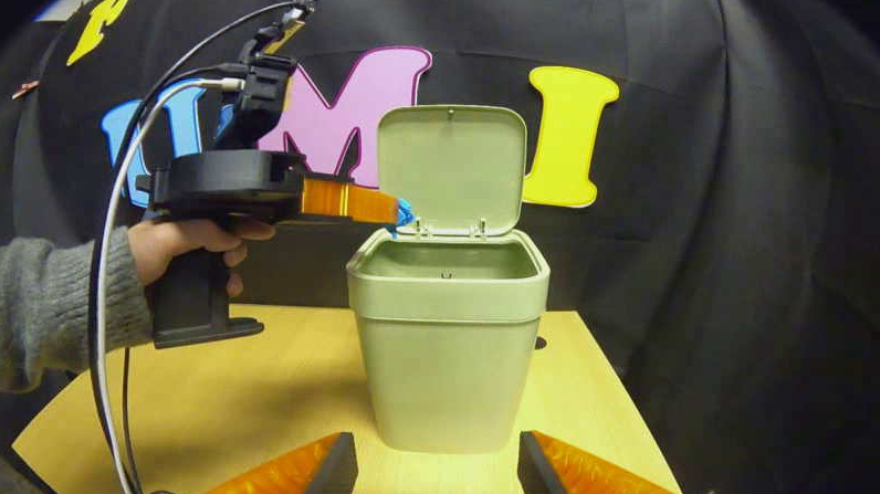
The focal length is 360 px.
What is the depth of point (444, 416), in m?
0.38
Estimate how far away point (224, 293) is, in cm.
19.6
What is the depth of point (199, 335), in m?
0.18
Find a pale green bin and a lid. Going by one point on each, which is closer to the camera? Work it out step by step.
Pale green bin: at (454, 370), depth ≈ 34.6 cm
Lid: at (450, 147), depth ≈ 42.1 cm
Depths: 34.6 < 42.1
Answer: pale green bin
